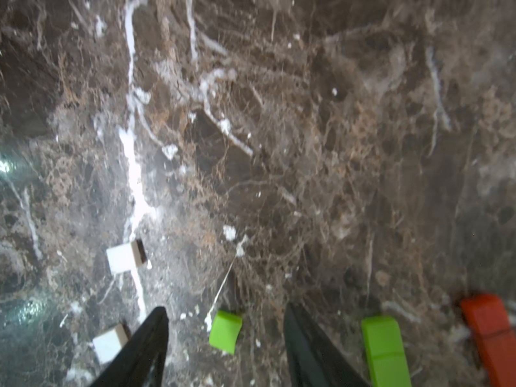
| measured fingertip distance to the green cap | 5 cm |
